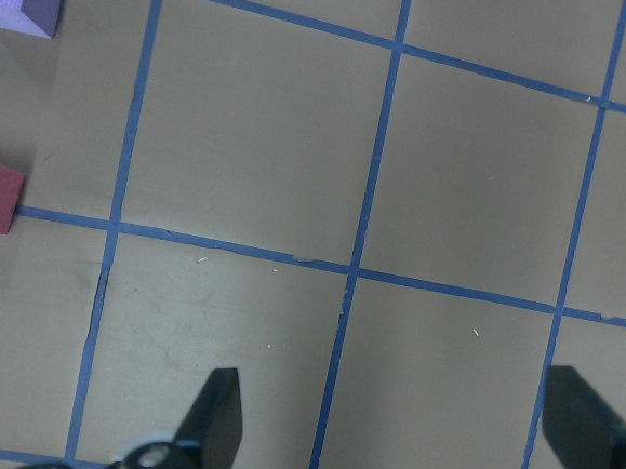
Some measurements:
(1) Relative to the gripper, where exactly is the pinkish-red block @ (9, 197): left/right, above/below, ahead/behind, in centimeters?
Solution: 32.9 centimetres to the left, 2.9 centimetres up and 29.9 centimetres forward.
